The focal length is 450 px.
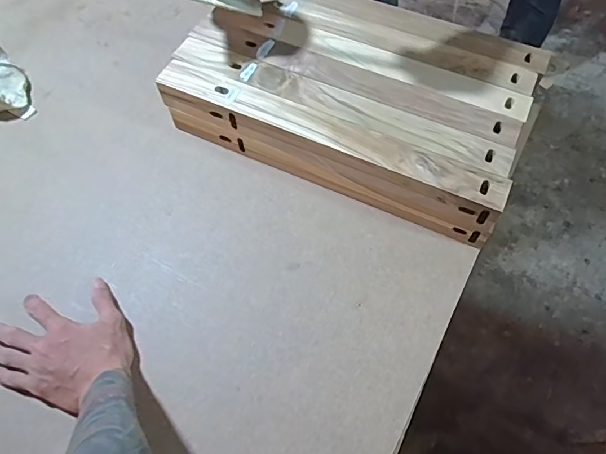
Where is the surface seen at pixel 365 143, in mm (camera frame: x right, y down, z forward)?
(74, -98, 521)

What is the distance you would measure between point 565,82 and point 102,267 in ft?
6.76

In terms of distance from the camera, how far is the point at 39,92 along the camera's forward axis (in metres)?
0.69

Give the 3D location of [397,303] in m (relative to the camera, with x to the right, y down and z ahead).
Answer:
(0.112, 0.091, 0.523)

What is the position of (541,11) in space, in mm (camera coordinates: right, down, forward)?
(873, -789, 1600)

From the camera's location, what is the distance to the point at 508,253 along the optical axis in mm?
1527

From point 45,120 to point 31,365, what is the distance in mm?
368

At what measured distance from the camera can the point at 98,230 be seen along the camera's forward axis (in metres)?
0.58

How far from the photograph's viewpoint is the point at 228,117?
1.856 feet

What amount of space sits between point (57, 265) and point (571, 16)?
2.52m

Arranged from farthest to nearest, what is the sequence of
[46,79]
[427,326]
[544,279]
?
[544,279] → [46,79] → [427,326]

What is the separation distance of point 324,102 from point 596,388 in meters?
1.32

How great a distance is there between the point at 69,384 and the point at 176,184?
27.2cm

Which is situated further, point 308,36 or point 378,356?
point 308,36

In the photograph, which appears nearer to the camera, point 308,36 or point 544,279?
point 308,36

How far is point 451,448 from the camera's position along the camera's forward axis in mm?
1255

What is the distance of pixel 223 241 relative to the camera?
0.56m

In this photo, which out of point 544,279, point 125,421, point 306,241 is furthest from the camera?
point 544,279

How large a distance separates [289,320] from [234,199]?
18.1 centimetres

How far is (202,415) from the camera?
46.8cm

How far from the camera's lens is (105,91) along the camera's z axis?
2.260 feet

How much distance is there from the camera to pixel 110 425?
324mm
